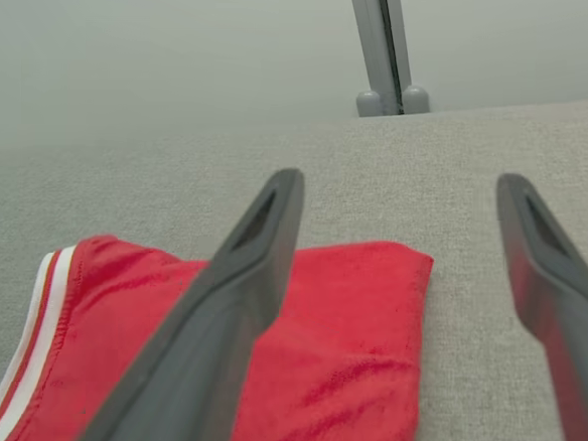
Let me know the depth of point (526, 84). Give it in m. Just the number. 0.636
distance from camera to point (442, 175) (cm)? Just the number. 34.4
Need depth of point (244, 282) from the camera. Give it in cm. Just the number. 8.3
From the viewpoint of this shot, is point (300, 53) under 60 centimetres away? nope
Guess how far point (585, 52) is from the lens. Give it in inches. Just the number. 22.7
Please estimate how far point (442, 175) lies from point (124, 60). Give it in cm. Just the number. 63.5
